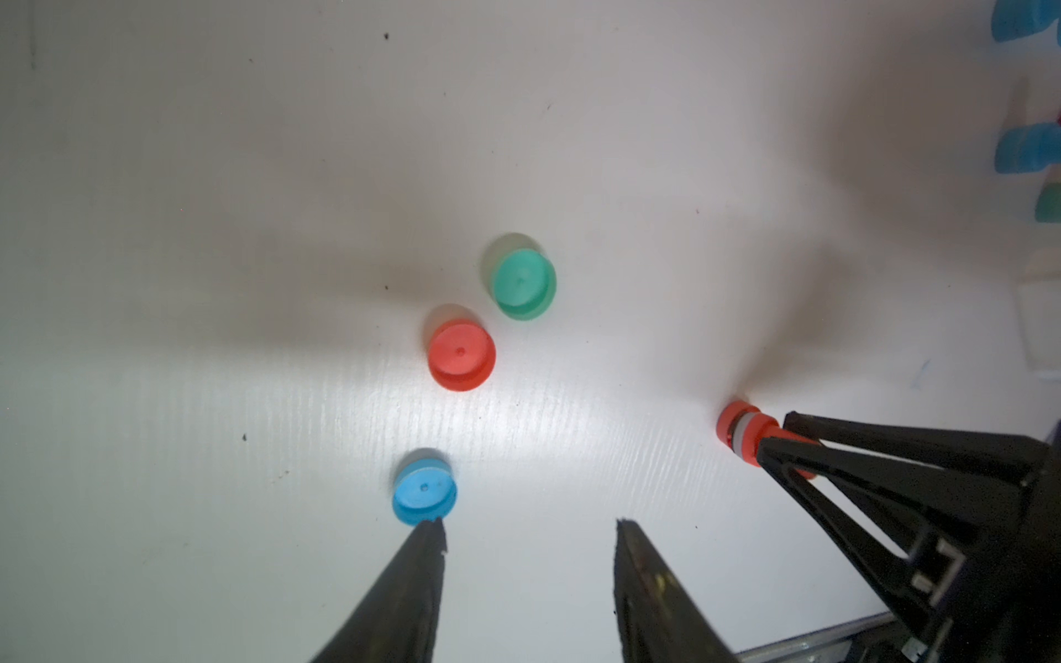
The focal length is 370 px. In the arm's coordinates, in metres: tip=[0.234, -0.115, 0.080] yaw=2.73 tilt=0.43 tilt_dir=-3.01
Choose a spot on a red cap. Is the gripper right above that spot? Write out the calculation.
Red cap: pixel (460, 354)
Going straight down, the gripper lands at: (467, 415)
Error right in the picture ≈ -0.003 m
Error up in the picture ≈ 0.026 m
Picture right, in the arm's axes = (cos(yaw), sin(yaw)) = (cos(2.73), sin(2.73)) = (-0.916, 0.400)
Picture up, in the arm's axes = (-sin(yaw), cos(yaw)) = (-0.400, -0.916)
Move = error right × picture right + error up × picture up = -0.003 × (-0.916, 0.400) + 0.026 × (-0.400, -0.916) = (-0.008, -0.025) m
Goal = tip + move = (0.234, -0.115) + (-0.008, -0.025) = (0.226, -0.140) m
Distance to move = √((-0.008)² + (-0.025)²) = 0.026 m
Lined up (within 0.02 m)? 0.026 ≥ 0.02, so no
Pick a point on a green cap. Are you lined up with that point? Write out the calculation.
Green cap: pixel (523, 283)
Going straight down, the gripper lands at: (467, 415)
Error right in the picture ≈ 0.024 m
Error up in the picture ≈ 0.052 m
Picture right, in the arm's axes = (cos(yaw), sin(yaw)) = (cos(2.73), sin(2.73)) = (-0.916, 0.400)
Picture up, in the arm's axes = (-sin(yaw), cos(yaw)) = (-0.400, -0.916)
Move = error right × picture right + error up × picture up = 0.024 × (-0.916, 0.400) + 0.052 × (-0.400, -0.916) = (-0.043, -0.038) m
Goal = tip + move = (0.234, -0.115) + (-0.043, -0.038) = (0.191, -0.153) m
Distance to move = √((-0.043)² + (-0.038)²) = 0.057 m
Lined up (within 0.02 m)? 0.057 ≥ 0.02, so no
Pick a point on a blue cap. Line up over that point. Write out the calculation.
Blue cap: pixel (424, 493)
Going straight down, the gripper lands at: (467, 415)
Error right in the picture ≈ -0.021 m
Error up in the picture ≈ -0.030 m
Picture right, in the arm's axes = (cos(yaw), sin(yaw)) = (cos(2.73), sin(2.73)) = (-0.916, 0.400)
Picture up, in the arm's axes = (-sin(yaw), cos(yaw)) = (-0.400, -0.916)
Move = error right × picture right + error up × picture up = -0.021 × (-0.916, 0.400) + (-0.030) × (-0.400, -0.916) = (0.031, 0.019) m
Goal = tip + move = (0.234, -0.115) + (0.031, 0.019) = (0.265, -0.096) m
Distance to move = √(0.031² + 0.019²) = 0.036 m
Lined up before moving (within 0.02 m)? 0.036 ≥ 0.02, so no
